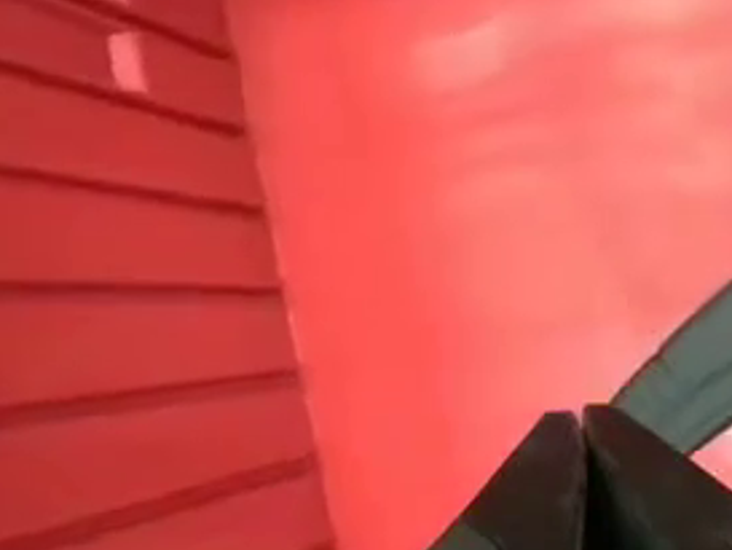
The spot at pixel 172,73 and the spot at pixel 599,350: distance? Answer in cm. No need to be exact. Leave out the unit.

17

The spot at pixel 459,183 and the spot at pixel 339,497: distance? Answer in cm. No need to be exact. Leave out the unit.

12

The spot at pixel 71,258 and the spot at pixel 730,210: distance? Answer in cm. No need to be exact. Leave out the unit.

19

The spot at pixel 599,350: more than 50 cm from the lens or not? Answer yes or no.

no

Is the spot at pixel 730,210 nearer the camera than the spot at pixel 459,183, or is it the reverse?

spot at pixel 730,210

